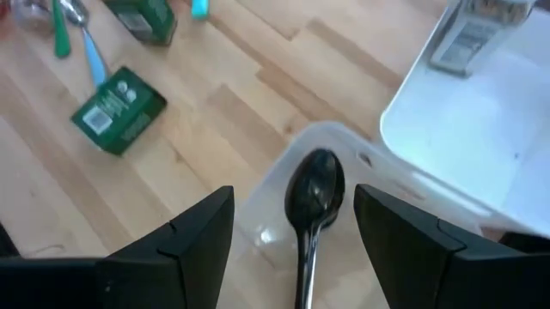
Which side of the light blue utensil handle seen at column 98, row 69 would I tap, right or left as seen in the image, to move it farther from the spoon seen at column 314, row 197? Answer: right
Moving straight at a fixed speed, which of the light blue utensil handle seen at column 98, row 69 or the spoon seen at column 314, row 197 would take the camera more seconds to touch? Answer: the light blue utensil handle
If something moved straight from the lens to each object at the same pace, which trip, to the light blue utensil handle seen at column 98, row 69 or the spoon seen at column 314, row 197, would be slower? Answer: the light blue utensil handle
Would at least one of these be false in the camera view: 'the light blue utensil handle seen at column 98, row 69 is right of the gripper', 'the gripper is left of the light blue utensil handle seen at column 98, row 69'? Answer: yes
